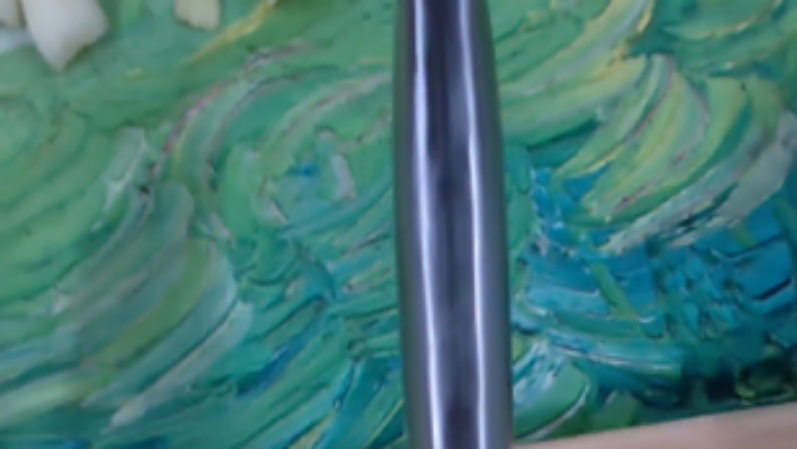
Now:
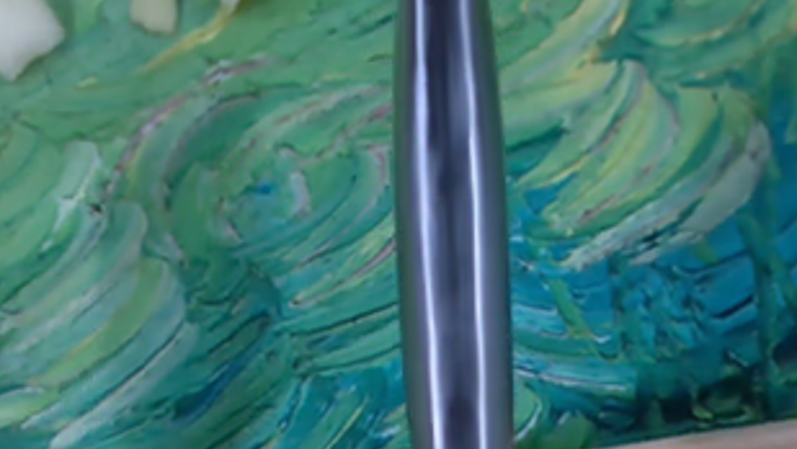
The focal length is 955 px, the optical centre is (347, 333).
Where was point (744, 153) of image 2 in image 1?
[775, 141]
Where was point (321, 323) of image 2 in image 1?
[373, 307]
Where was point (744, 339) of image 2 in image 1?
[784, 320]
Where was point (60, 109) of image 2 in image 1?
[114, 98]
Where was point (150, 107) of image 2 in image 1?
[203, 95]
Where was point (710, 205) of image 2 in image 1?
[744, 190]
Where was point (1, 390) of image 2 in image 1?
[57, 368]
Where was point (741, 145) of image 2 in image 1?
[772, 133]
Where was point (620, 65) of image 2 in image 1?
[649, 59]
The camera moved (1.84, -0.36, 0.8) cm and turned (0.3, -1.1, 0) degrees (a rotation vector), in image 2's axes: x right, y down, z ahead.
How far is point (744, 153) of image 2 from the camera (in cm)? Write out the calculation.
In image 1: (775, 141)
Lens distortion: too large to triangulate
Depth by eye ≈ 22.9 cm
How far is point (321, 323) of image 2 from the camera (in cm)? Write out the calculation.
In image 1: (373, 307)
Lens distortion: small
Corrected for the turn = (373, 307) rotated by (-0.3, 1.1, 0) degrees = (391, 312)
Parallax in x = 391 - 321 = 70 px
Pixels from centre = 391 - 347 = 44 px
Depth = (focal length * move right - pixels from centre * move ahead) / parallax = (955 * 1.84 - 44 * 0.8) / 70 = (1757.2 - 35.2) / 70 = 1722 / 70 = 24.6 cm
